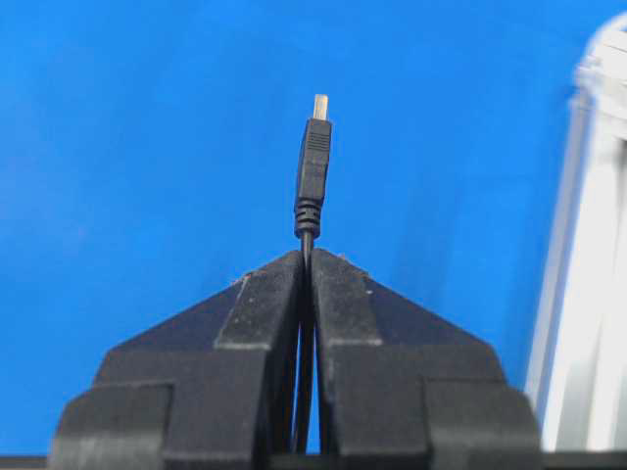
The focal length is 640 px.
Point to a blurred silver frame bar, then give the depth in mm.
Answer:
[588,265], 232 mm

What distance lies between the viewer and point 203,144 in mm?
260

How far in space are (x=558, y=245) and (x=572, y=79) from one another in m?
0.090

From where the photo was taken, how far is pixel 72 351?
0.219 m

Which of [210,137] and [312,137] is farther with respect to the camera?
[210,137]

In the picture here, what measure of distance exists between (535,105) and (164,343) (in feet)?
0.771

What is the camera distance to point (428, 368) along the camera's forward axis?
0.283 feet

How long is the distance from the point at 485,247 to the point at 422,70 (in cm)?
8.9

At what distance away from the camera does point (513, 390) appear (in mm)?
80

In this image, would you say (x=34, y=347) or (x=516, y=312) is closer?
(x=34, y=347)

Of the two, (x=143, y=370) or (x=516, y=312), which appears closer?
(x=143, y=370)

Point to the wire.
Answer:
(311, 177)

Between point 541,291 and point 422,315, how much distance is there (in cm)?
15.2

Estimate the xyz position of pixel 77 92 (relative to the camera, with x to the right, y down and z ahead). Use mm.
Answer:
(-97, -63, 266)

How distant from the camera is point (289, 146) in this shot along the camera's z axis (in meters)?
0.263

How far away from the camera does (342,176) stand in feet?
0.847

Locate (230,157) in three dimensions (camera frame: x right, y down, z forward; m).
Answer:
(-0.032, -0.035, 0.258)

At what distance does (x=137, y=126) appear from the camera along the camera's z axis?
261mm

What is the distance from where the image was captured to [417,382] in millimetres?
83
